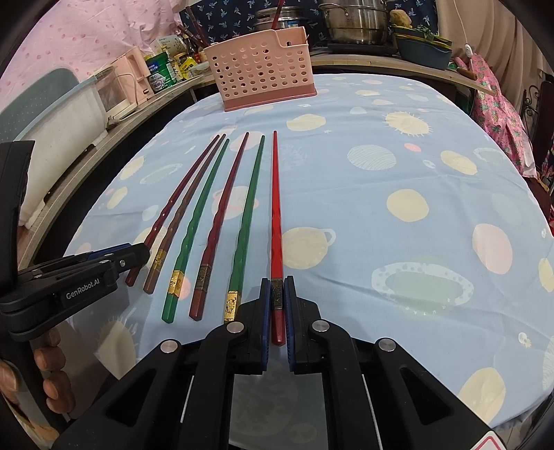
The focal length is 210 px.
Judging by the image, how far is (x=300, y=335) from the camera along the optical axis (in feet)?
0.232

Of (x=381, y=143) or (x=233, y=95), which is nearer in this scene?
(x=381, y=143)

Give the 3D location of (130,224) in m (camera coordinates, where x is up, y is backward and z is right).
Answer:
(0.010, -0.211, -0.176)

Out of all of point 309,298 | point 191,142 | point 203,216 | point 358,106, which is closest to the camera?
point 309,298

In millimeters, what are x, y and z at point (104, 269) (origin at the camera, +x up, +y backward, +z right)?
(-22, -98, -107)

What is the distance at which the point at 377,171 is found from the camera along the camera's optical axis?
176 millimetres

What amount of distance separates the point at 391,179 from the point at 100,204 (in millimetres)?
424

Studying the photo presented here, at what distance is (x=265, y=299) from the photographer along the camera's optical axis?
94 millimetres

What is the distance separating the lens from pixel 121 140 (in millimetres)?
371

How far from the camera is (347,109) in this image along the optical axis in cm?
26.9

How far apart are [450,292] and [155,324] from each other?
0.663ft

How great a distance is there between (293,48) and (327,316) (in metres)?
0.398

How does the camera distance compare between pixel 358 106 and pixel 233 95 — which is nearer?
pixel 358 106

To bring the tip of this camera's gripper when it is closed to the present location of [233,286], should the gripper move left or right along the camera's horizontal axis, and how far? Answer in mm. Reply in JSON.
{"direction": "left", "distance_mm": 30}

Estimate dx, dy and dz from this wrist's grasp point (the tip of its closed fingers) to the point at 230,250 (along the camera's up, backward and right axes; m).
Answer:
(0.023, -0.026, -0.037)

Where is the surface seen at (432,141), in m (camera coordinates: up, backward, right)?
(0.110, -0.190, 0.185)

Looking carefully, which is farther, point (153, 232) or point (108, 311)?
point (153, 232)

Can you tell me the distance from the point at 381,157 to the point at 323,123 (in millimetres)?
102

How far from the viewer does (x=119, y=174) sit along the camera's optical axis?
1.086 feet

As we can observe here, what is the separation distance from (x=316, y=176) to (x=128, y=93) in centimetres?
79.6

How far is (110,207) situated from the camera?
0.255 metres

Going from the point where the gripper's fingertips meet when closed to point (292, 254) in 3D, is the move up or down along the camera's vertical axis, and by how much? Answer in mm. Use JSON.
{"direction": "up", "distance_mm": 22}

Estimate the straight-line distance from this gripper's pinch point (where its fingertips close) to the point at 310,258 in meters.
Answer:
0.029

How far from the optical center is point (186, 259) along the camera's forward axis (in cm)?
15.9

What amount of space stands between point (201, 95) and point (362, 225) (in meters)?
0.838

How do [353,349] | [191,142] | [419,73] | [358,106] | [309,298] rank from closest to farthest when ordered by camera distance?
[353,349], [309,298], [358,106], [191,142], [419,73]

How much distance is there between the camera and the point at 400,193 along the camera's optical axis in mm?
154
